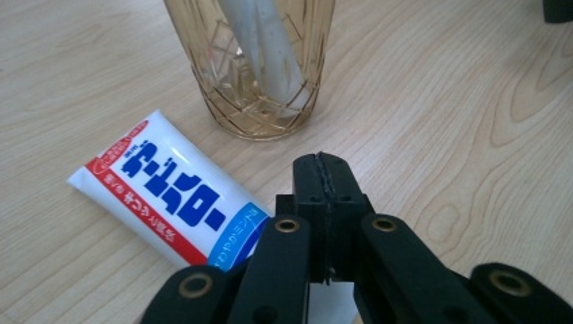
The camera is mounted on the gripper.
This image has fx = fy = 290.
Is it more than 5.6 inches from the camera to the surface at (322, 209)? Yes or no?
No.
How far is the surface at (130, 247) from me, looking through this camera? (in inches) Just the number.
5.7
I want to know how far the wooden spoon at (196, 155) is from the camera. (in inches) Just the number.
Wooden spoon not found.
